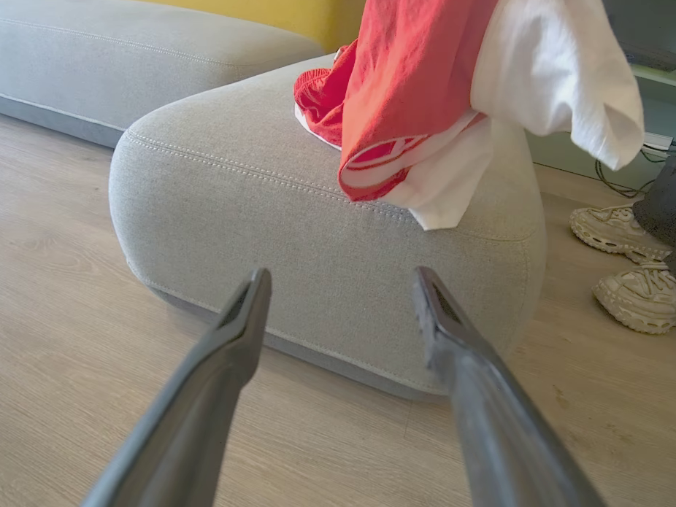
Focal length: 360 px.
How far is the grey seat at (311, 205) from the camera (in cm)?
42.3
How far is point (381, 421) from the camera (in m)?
0.526
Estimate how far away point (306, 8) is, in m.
1.132
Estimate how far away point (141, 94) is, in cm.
84.6
